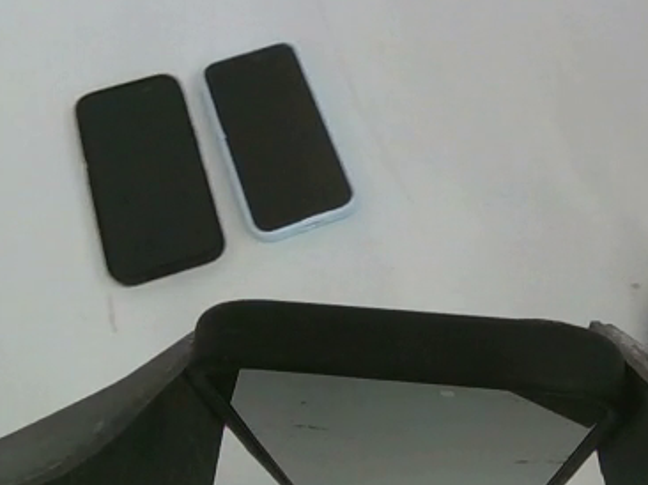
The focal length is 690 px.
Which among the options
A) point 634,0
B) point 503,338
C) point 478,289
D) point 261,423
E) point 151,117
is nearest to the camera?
point 503,338

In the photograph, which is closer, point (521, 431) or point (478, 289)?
point (521, 431)

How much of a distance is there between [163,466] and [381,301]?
13.51 inches

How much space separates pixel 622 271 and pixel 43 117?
16.42 inches

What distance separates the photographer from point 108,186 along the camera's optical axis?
48.1 cm

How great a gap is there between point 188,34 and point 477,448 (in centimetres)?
47.1

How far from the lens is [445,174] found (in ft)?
1.574

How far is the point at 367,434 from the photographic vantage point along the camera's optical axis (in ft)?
0.457

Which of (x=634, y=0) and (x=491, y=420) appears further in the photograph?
(x=634, y=0)

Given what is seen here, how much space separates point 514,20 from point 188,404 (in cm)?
49.1

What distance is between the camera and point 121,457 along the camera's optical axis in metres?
0.094

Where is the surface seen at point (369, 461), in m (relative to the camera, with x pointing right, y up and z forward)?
(0.011, -0.050, 0.158)

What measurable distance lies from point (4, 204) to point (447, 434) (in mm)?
435

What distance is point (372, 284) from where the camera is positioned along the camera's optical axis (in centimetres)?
44.9

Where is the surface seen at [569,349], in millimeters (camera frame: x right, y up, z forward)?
(39, -17, 105)

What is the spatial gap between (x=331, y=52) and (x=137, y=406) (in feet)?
1.509

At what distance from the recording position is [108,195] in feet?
1.567

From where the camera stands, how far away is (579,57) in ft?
1.684

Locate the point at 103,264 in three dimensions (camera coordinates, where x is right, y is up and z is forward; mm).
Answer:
(-140, -14, 468)

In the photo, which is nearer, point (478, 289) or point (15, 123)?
point (478, 289)

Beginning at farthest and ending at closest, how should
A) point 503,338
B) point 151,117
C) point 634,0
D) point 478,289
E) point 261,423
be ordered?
point 634,0, point 151,117, point 478,289, point 261,423, point 503,338

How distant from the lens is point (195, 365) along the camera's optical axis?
0.393ft

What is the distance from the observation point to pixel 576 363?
0.104 m
